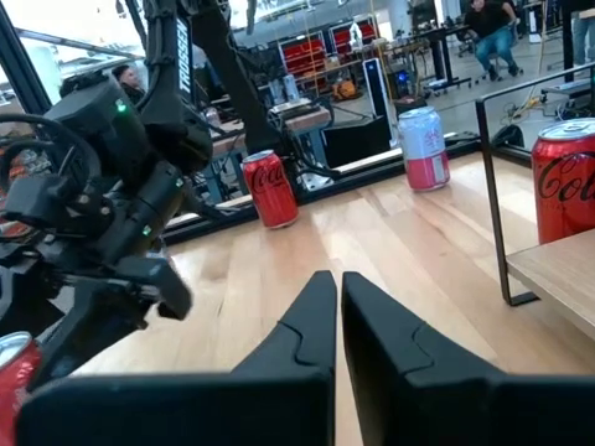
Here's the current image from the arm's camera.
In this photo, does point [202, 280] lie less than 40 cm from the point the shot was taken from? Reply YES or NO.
NO.
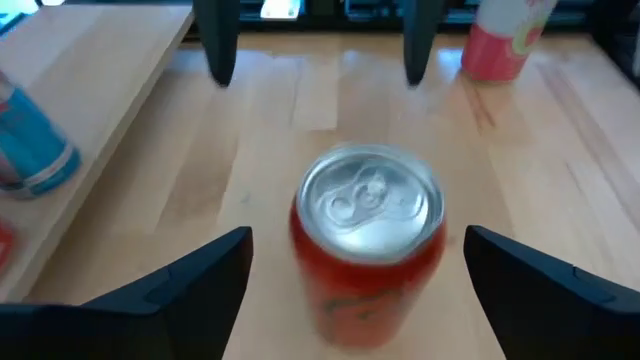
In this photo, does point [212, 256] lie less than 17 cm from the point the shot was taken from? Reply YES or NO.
YES.
